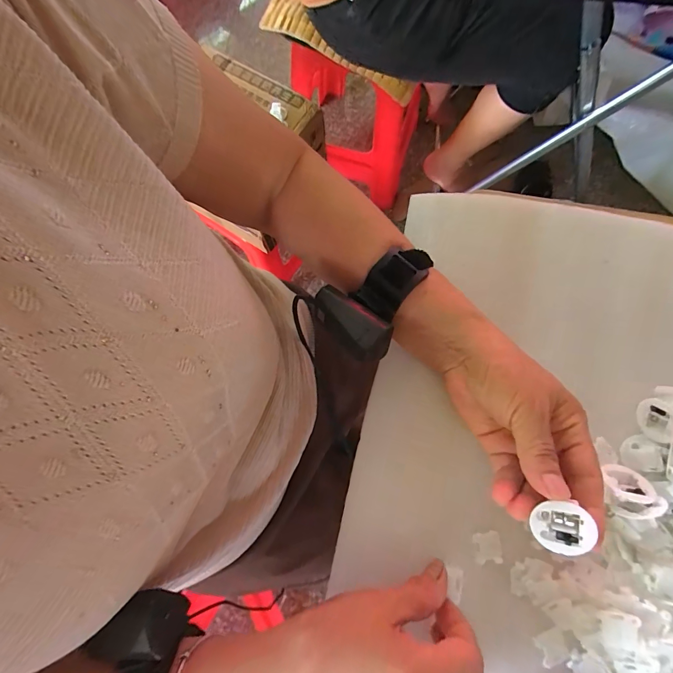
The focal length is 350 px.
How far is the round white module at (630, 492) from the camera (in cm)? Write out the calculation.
Opposite edges: (601, 470), (668, 508)
Actual size ≈ 5.6 cm
Size in the image = √((668 - 601)² + (508 - 470)²) = 77 px
Distance from the camera = focal length · actual size / size in the image = 350 · 5.6 / 77 = 25.5 cm
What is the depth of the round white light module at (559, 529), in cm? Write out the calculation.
Opposite edges: (529, 529), (598, 529)
Actual size ≈ 4.0 cm
Size in the image = 598 - 529 = 69 px
Distance from the camera = focal length · actual size / size in the image = 350 · 4.0 / 69 = 20.3 cm
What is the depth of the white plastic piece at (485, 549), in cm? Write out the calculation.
Opposite edges: (485, 532), (484, 564)
Actual size ≈ 2.4 cm
Size in the image = √((485 - 484)² + (564 - 532)²) = 32 px
Distance from the camera = focal length · actual size / size in the image = 350 · 2.4 / 32 = 26.2 cm
